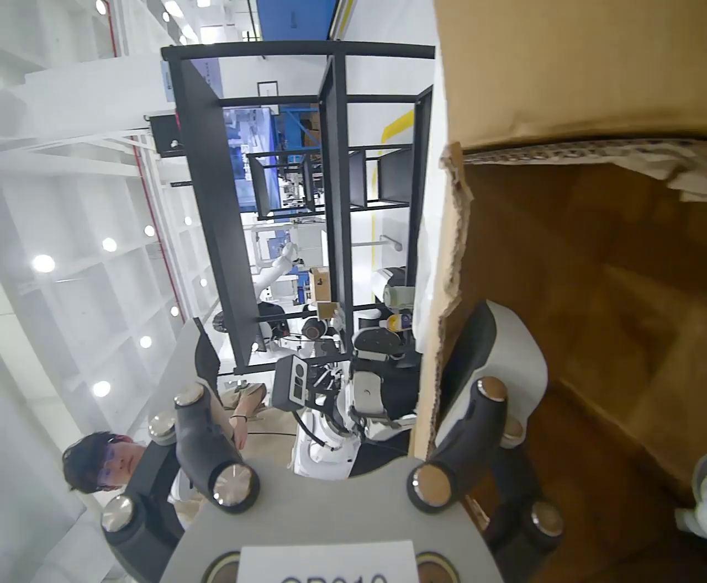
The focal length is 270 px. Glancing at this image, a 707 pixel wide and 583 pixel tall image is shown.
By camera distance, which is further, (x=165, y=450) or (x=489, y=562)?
(x=165, y=450)

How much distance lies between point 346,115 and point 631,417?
663 millimetres

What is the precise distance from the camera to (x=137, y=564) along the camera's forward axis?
2.11 inches

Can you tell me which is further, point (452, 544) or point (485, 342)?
point (485, 342)

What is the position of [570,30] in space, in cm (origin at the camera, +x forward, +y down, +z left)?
(6.5, -7.4, -6.5)

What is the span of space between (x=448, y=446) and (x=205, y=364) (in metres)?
0.086

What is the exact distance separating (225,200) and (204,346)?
73.5 centimetres

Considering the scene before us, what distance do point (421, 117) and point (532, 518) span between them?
1.074 meters

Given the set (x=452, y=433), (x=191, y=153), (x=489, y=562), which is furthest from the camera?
(x=191, y=153)

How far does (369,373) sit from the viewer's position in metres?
0.337

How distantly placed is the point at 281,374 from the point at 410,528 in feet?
0.993

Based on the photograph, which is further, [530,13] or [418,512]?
[530,13]

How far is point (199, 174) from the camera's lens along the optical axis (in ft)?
1.943

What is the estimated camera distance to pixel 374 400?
0.315 m

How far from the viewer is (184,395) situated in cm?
7.7

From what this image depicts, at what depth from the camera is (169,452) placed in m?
0.075

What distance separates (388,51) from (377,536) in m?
0.774

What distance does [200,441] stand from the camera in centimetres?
6.6

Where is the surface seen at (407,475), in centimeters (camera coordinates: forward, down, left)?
(6.0, 4.2, -1.4)

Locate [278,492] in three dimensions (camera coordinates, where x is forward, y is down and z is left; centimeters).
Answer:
(5.6, 4.3, 1.4)

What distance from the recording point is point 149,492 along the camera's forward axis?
0.216ft

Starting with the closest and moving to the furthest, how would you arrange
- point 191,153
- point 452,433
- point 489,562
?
point 489,562 < point 452,433 < point 191,153

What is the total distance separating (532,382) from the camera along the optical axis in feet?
0.245
